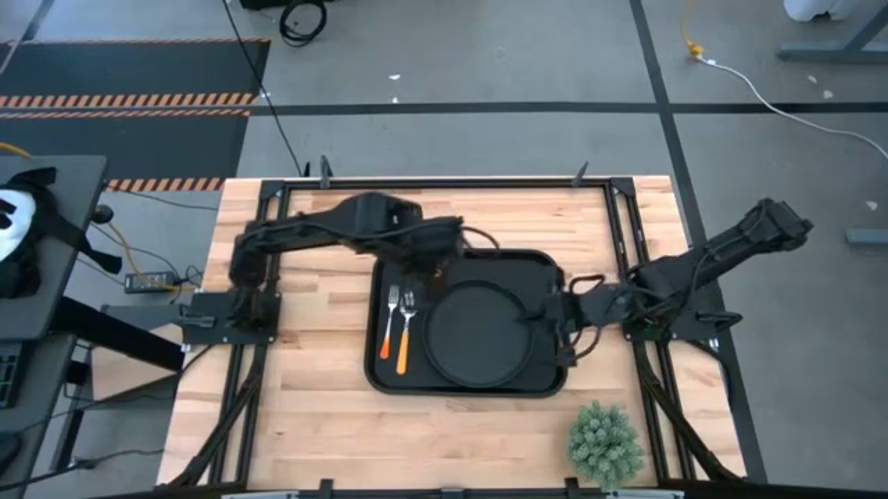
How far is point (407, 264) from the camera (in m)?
0.684
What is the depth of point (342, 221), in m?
0.586
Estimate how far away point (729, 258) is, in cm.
68.9
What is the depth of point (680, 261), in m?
0.704
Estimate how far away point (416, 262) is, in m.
0.702
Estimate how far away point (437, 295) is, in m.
0.720
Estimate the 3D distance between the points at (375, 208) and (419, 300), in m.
0.198
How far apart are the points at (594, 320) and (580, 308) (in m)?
0.030
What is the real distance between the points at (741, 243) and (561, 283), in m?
0.287
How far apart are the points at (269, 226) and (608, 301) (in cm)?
50.7
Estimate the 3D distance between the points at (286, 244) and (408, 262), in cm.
17.9
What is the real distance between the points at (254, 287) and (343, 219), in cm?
30.6
